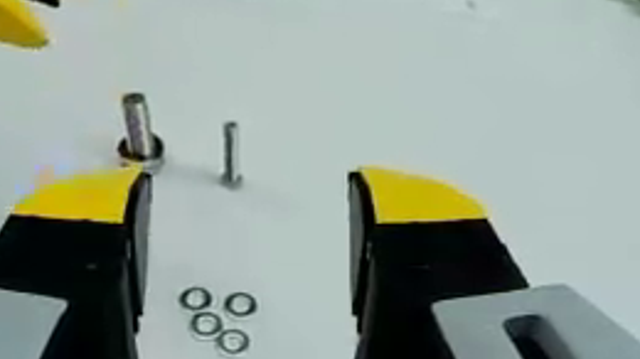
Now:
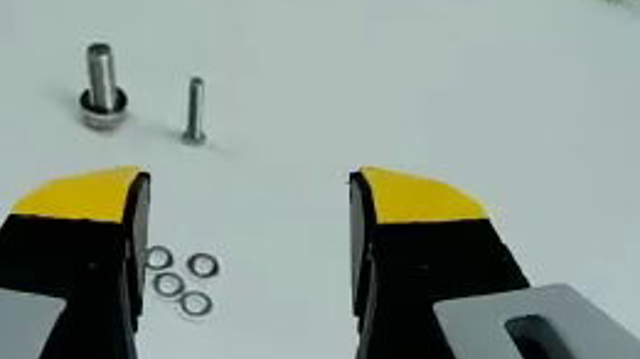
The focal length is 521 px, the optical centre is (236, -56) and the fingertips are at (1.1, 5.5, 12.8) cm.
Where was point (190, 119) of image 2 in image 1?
[227, 162]
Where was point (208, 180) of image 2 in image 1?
[243, 220]
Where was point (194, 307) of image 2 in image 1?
[231, 345]
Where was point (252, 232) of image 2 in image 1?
[287, 270]
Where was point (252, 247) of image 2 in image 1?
[287, 284]
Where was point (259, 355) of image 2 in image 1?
out of view
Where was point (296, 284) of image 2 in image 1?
[323, 315]
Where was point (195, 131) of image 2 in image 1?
[232, 174]
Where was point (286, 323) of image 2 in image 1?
[321, 357]
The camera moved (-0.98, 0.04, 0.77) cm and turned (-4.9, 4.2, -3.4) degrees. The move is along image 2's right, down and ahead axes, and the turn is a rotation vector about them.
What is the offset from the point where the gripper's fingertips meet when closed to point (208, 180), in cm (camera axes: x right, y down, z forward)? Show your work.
Match in image 1: (243, 220)
Lens distortion: too large to triangulate
Estimated depth: about 33.1 cm
Right of the camera: about -2.0 cm
Down from the camera: about 16.3 cm
Offset = (right, down, depth) - fingertips = (-2.0, 16.3, 33.1) - (1.1, 5.5, 12.8) = (-3.1, 10.8, 20.3) cm
Between the fingers? no
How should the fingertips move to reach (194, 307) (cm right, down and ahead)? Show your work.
Match in image 1: (231, 345)
Lens distortion: too large to triangulate
Estimated depth: about 24.2 cm
Right of the camera: about -2.4 cm
Down from the camera: about 20.6 cm
Offset = (right, down, depth) - fingertips = (-2.4, 20.6, 24.2) - (1.1, 5.5, 12.8) = (-3.5, 15.1, 11.4) cm
Between the fingers? no
